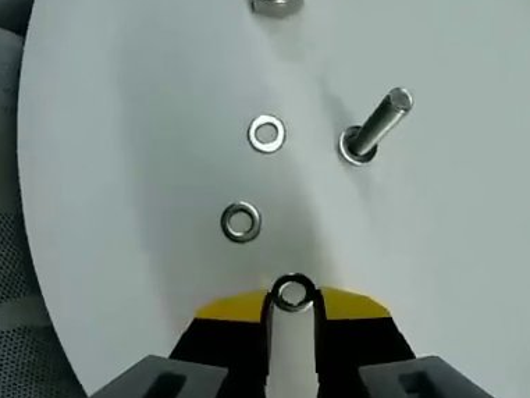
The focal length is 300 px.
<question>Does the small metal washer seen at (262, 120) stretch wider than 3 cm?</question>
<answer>No.</answer>
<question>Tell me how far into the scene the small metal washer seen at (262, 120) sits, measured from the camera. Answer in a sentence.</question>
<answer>The small metal washer seen at (262, 120) appears at a camera distance of 14.7 cm.</answer>
